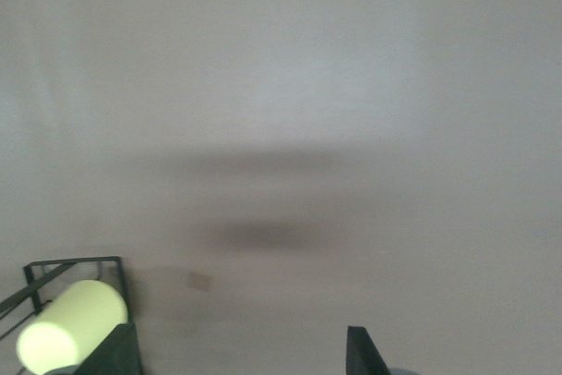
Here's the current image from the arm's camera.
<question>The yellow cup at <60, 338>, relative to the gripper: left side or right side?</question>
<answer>Left</answer>
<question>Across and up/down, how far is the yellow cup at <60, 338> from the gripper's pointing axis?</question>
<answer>18.1 cm left / 8.4 cm down</answer>
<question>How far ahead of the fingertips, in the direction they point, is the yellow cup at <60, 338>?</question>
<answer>Around 15.8 cm</answer>
